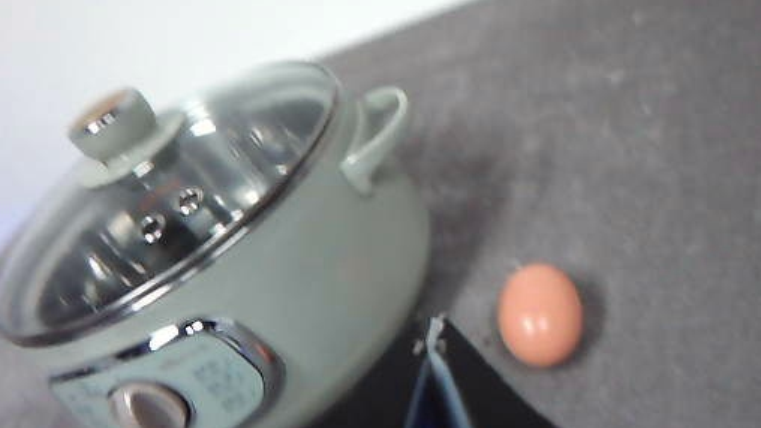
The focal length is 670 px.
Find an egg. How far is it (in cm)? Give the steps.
Position in the image: (541, 307)
Opposite edges: (540, 264), (540, 365)
Size in pixels = 365 - 264 = 101 px
Actual size ≈ 5.3 cm
Distance from the camera = focal length × actual size / size in pixels = 670 × 5.3 / 101 = 35.2 cm
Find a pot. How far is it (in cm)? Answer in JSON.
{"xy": [220, 268], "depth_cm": 31.7}
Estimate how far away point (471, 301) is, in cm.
41.5
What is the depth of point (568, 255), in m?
0.405
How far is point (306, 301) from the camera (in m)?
0.344
